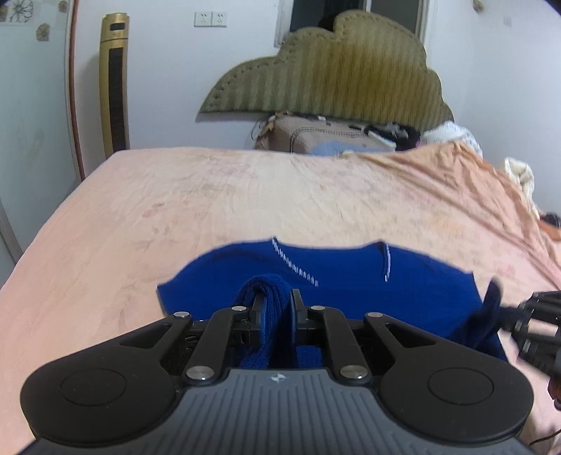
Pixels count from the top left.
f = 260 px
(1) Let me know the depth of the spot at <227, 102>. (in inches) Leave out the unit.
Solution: 50.6
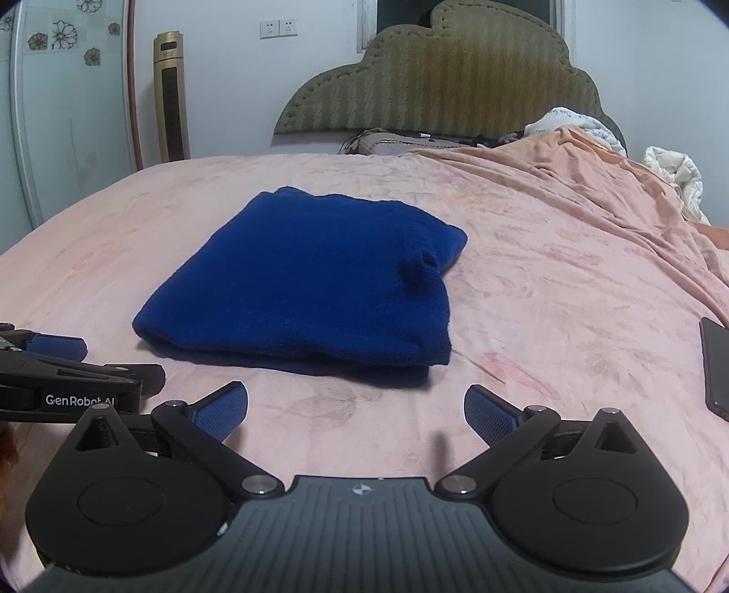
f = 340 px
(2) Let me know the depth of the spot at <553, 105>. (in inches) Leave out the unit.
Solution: 55.0
